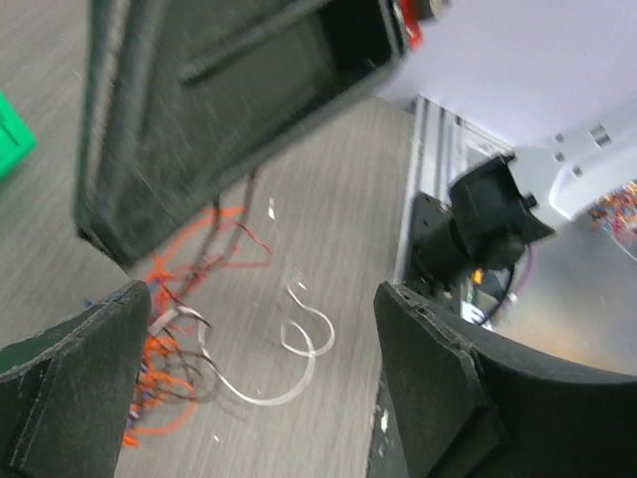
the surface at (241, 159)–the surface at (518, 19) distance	0.617 meters.
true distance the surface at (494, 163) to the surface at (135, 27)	0.384 meters.
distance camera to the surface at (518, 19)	0.577 meters.
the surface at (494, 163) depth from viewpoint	0.404 meters.
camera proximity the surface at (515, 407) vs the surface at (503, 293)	The surface at (515, 407).
